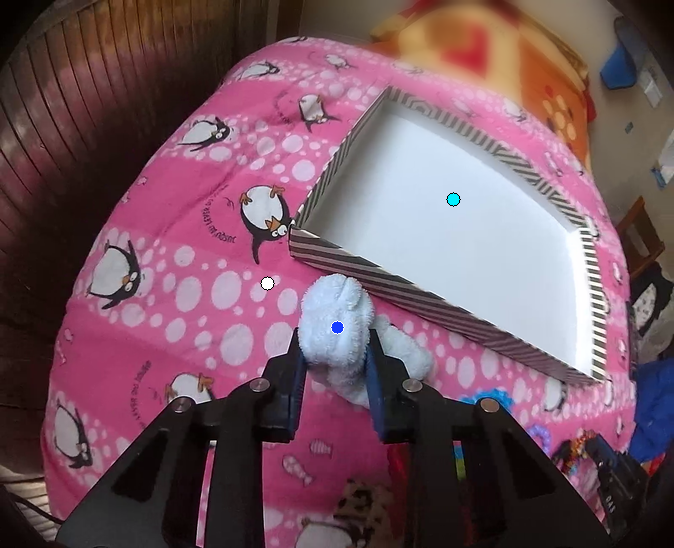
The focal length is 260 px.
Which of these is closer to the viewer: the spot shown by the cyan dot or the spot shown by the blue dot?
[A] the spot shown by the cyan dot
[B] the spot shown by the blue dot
B
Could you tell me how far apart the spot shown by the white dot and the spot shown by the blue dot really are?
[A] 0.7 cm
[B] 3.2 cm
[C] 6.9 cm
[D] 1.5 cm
C
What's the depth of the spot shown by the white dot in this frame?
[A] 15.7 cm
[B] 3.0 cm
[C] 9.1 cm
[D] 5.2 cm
A
